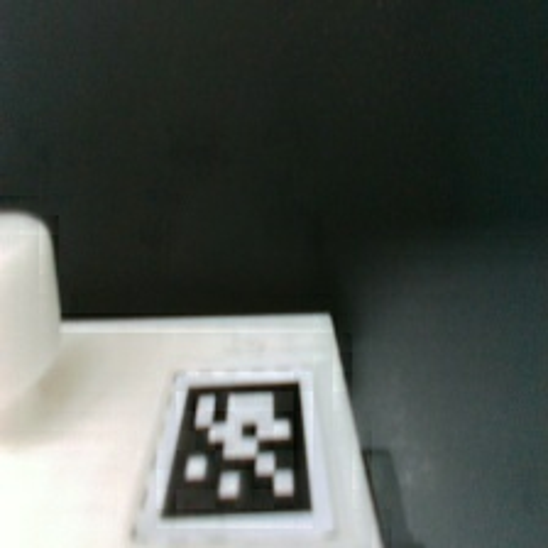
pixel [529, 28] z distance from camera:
85mm
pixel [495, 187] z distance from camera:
90mm
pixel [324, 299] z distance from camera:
93mm
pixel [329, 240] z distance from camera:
91mm
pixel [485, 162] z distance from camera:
89mm
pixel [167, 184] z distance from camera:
88mm
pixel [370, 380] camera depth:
97mm
